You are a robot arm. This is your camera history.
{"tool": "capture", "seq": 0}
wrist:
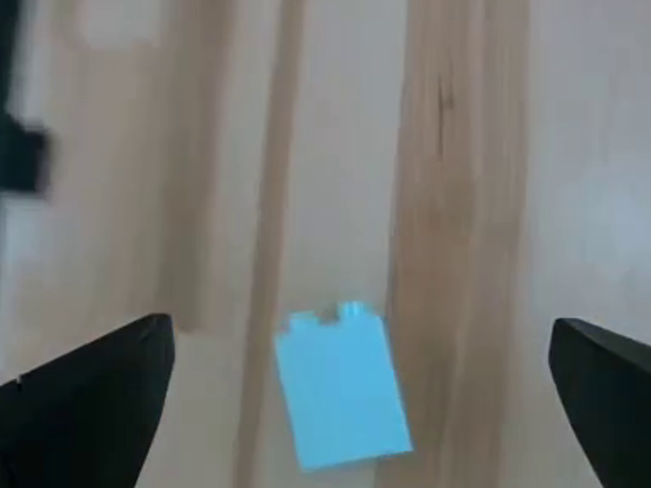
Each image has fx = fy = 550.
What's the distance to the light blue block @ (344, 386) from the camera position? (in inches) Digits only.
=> 6.2
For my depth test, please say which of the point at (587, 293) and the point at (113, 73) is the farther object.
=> point at (113, 73)
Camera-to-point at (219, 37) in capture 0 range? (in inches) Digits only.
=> 7.6
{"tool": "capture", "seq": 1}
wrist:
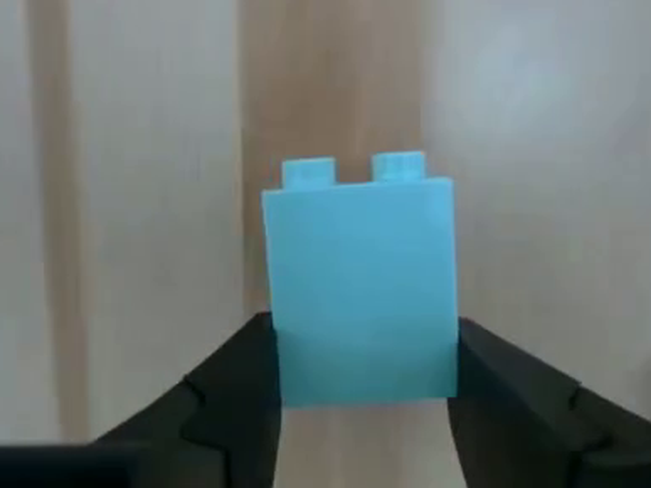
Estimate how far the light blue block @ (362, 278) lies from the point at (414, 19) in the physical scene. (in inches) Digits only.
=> 2.3
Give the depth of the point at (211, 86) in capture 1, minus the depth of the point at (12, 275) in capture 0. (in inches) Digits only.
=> -3.2
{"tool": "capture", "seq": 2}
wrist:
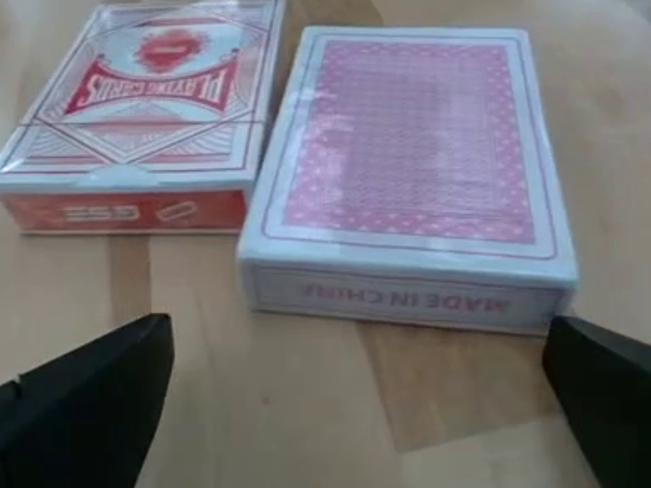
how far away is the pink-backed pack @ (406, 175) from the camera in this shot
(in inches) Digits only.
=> 4.8
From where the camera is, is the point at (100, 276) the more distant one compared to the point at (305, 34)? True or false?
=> false
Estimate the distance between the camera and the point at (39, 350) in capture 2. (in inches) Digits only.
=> 4.7
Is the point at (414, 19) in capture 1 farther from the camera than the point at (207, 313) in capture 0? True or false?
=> false
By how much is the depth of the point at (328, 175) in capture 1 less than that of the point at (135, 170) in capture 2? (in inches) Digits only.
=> 1.5
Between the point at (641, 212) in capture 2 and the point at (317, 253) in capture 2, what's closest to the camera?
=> point at (317, 253) in capture 2
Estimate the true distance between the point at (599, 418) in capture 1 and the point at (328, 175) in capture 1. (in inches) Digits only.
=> 2.1
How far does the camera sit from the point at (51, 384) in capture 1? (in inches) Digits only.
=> 4.8
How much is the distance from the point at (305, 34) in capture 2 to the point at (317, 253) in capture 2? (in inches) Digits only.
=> 3.2
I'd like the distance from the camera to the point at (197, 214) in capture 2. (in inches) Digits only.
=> 5.3
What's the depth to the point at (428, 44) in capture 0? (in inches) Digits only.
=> 7.1
